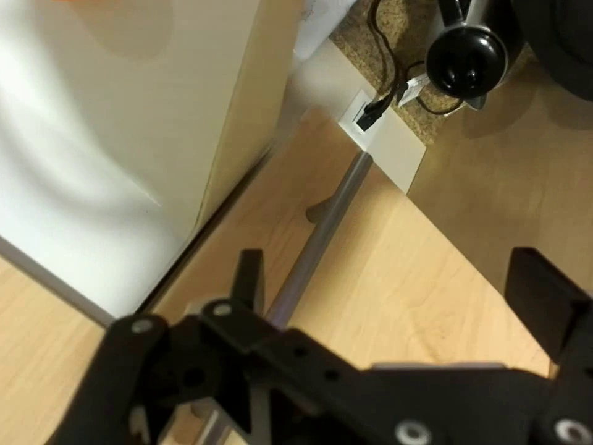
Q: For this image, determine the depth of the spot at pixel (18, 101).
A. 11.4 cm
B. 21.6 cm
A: B
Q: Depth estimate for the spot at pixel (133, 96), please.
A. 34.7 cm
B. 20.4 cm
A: B
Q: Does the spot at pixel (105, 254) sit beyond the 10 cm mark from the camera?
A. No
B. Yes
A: B
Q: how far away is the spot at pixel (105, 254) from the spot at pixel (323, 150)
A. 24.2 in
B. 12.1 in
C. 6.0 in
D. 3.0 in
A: C
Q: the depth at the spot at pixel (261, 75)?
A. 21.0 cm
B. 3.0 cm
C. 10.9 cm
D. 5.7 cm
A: A
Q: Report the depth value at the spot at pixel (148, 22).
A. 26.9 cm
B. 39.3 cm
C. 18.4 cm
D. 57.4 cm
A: C
